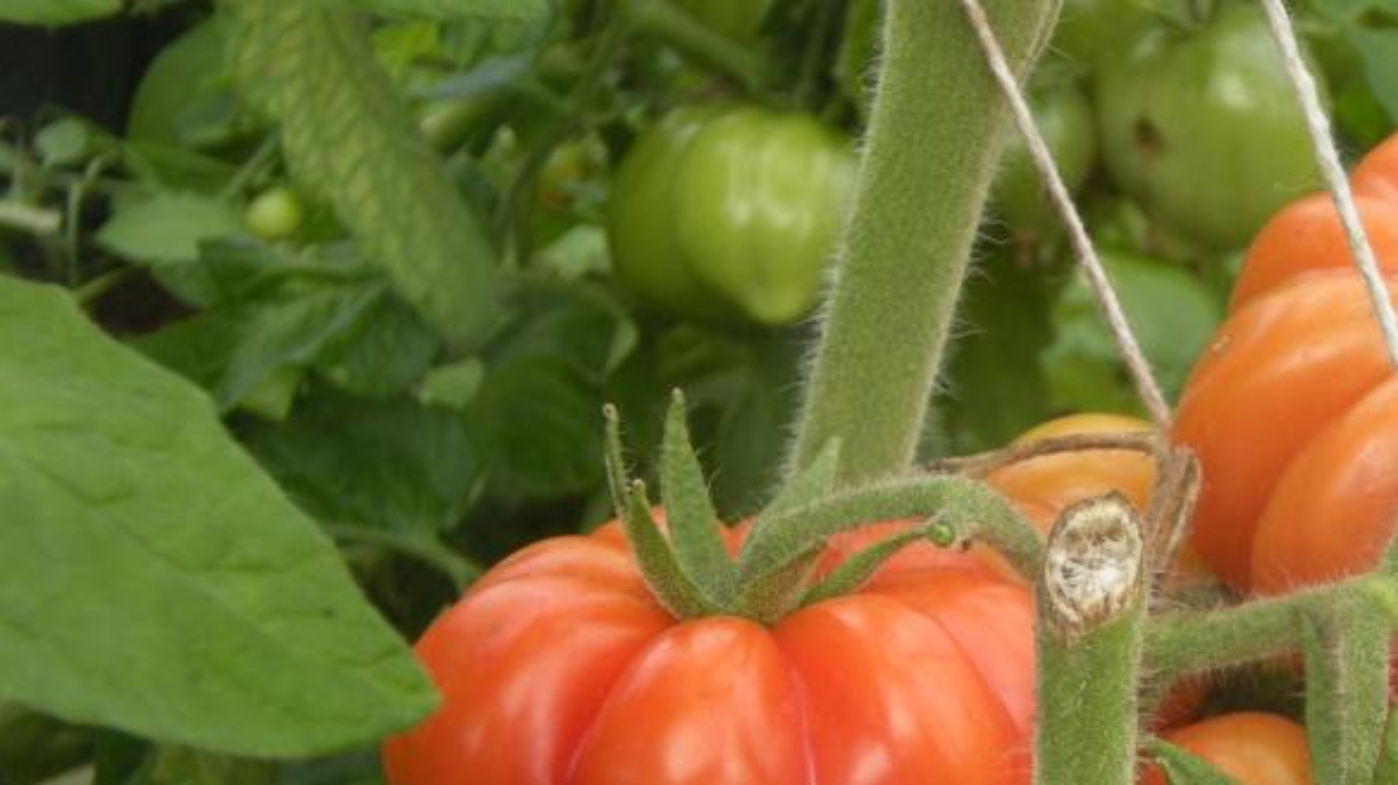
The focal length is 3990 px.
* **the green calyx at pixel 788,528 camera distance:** 0.517 m
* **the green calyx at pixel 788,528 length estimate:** 0.053 m
